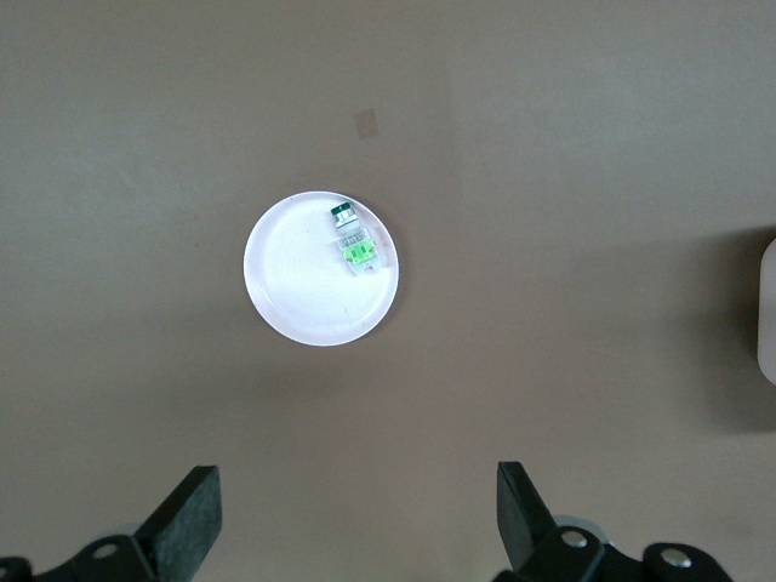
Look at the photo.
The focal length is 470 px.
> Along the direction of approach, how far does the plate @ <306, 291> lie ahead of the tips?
It's 41.7 cm.
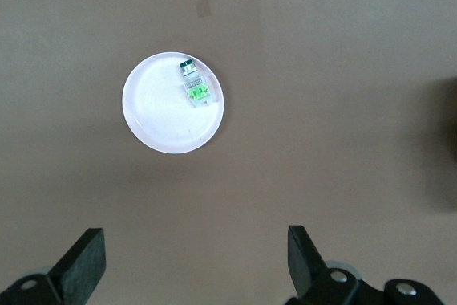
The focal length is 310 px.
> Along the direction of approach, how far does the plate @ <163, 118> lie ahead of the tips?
It's 42.0 cm.
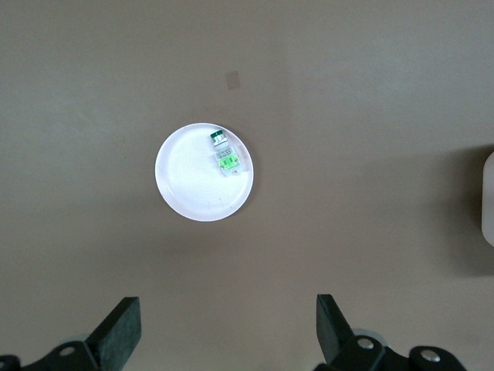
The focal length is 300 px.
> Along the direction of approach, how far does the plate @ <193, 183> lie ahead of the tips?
It's 41.8 cm.
